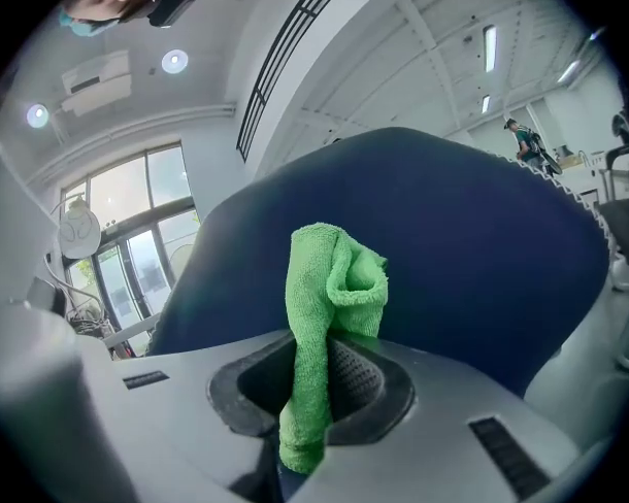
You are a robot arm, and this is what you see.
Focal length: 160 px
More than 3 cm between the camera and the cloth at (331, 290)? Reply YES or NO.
YES

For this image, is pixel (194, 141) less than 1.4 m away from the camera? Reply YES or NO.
NO

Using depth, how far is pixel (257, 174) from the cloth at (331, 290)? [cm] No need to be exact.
315 cm or so.

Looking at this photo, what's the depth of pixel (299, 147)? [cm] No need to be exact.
Looks like 279 cm.

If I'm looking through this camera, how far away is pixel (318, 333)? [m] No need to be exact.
Around 0.09 m.

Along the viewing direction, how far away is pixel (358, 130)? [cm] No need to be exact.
Estimated at 275 cm.

